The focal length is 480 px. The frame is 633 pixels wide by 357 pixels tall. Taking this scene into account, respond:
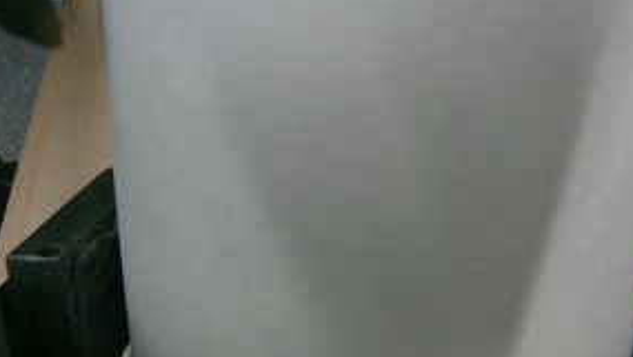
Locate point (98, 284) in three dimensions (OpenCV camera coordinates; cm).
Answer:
(-3.1, 1.5, 6.9)

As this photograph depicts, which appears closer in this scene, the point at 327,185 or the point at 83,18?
the point at 327,185

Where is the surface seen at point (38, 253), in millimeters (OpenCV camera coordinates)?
(-36, 10, 63)

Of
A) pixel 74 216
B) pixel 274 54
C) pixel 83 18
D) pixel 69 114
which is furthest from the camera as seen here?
pixel 83 18

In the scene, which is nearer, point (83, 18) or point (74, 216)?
point (74, 216)

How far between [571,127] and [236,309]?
4.0 cm

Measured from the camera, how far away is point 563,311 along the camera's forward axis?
55 mm

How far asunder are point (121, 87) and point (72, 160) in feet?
0.526

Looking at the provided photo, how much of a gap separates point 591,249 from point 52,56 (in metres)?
0.243

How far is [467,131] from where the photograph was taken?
0.148 feet

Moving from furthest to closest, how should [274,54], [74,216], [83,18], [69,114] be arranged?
1. [83,18]
2. [69,114]
3. [74,216]
4. [274,54]

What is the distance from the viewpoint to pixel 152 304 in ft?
0.206

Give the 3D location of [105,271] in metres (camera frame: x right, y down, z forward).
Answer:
(-0.031, 0.013, 0.071)

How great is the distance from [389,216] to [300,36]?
0.019 meters

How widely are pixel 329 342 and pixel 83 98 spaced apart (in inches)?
7.79

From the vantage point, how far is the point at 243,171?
0.050 m

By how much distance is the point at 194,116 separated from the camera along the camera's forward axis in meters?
0.050

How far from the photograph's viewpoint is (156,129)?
0.173ft

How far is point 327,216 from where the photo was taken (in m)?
0.049

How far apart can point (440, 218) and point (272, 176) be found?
17 millimetres

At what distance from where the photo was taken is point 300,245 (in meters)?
0.051

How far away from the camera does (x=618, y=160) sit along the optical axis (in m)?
0.050

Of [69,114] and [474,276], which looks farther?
[69,114]
